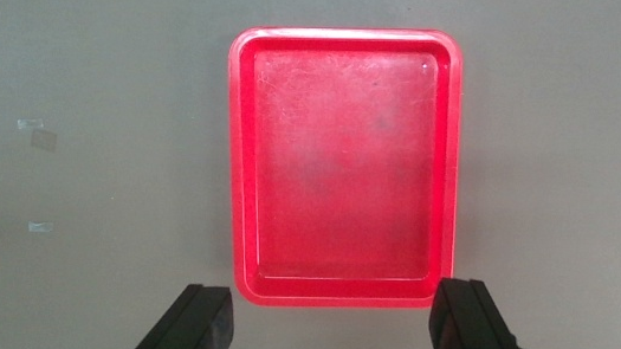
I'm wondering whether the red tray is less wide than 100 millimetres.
No.
